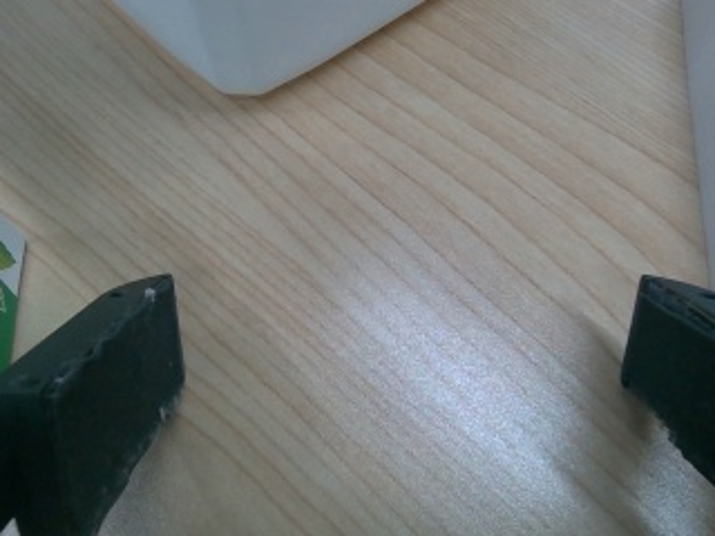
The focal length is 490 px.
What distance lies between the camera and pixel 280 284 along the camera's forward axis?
110 millimetres

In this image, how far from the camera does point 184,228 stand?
117 millimetres

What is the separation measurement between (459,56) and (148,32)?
0.09 meters

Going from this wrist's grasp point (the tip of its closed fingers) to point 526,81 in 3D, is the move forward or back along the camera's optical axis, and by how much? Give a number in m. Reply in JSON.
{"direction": "forward", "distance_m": 0.025}

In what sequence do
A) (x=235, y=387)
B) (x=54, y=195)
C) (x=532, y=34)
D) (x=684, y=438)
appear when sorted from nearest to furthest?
(x=684, y=438) < (x=235, y=387) < (x=54, y=195) < (x=532, y=34)

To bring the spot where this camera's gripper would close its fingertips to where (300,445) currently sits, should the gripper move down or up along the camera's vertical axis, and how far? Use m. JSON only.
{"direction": "down", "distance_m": 0.028}

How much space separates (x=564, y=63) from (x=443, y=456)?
0.380ft

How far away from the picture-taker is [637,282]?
0.11m

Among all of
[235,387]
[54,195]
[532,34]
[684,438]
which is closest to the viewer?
[684,438]

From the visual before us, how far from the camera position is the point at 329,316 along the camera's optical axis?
0.11m

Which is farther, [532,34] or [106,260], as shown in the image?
[532,34]

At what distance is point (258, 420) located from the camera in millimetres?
97

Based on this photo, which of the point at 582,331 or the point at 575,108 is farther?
the point at 575,108

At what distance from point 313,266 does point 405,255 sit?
0.02 meters

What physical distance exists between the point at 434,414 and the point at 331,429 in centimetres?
2.1

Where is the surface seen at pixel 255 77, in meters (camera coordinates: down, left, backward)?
(-0.048, 0.026, -0.123)

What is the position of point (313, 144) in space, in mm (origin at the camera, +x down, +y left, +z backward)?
(-33, 12, -128)

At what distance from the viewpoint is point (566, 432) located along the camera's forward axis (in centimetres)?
9.5

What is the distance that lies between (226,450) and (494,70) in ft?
0.40

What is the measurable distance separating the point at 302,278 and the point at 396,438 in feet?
0.13

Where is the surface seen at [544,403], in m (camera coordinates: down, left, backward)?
(0.027, -0.038, -0.098)

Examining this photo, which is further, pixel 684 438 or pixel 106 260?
pixel 106 260

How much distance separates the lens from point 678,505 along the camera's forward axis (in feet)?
0.29

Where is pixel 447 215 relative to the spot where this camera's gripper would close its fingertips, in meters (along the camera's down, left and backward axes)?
(-0.019, -0.013, -0.006)

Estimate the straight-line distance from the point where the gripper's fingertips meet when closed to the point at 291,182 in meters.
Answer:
0.04

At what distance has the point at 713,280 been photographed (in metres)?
0.11

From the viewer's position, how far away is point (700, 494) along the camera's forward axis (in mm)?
90
